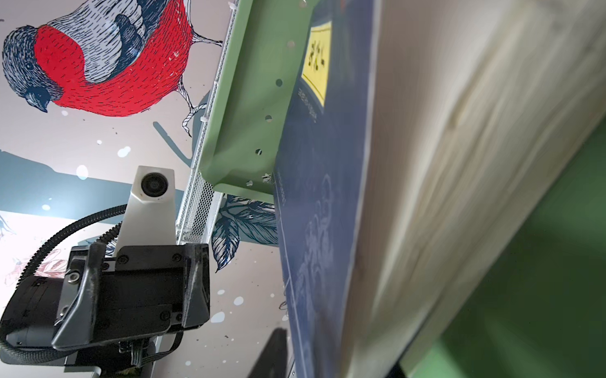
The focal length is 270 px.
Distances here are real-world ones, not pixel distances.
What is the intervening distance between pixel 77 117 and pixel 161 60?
168 millimetres

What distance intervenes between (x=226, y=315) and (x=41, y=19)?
24.85 inches

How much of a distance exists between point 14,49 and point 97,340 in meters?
0.484

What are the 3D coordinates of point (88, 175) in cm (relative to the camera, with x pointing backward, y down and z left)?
(-53.6, -2.4, 38.8)

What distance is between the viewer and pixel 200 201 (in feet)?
1.841

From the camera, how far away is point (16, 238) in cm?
53.7

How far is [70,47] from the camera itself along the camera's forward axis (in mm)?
472

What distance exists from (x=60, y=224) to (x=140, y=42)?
345mm

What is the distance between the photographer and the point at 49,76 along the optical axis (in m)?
0.477

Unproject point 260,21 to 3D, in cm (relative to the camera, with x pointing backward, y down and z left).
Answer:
(-21.2, -12.0, 3.1)

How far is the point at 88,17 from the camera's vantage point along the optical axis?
1.523 ft

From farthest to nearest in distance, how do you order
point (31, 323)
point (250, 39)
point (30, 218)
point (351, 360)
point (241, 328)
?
1. point (241, 328)
2. point (30, 218)
3. point (31, 323)
4. point (250, 39)
5. point (351, 360)

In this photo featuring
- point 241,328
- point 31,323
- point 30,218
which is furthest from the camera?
point 241,328

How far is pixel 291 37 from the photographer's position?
22.4 cm

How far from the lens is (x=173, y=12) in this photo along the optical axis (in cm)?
48.9

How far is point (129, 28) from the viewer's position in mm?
482

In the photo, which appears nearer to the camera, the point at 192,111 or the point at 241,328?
the point at 192,111

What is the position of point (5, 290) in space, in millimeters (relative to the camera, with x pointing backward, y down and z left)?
(-559, 173, 544)

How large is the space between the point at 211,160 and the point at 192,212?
0.355m

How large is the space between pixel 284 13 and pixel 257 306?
0.662m

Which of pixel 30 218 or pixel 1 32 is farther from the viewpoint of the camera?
pixel 30 218

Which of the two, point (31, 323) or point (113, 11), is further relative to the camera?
point (113, 11)

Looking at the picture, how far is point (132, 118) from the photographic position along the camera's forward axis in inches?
20.71
